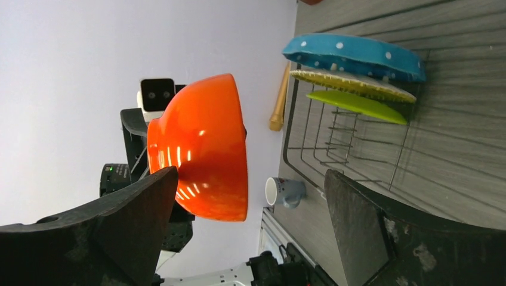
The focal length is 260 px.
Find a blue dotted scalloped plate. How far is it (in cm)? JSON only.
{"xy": [357, 57], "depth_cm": 27.9}
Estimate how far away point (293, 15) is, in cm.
83.6
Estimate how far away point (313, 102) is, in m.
0.64
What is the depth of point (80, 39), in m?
0.66
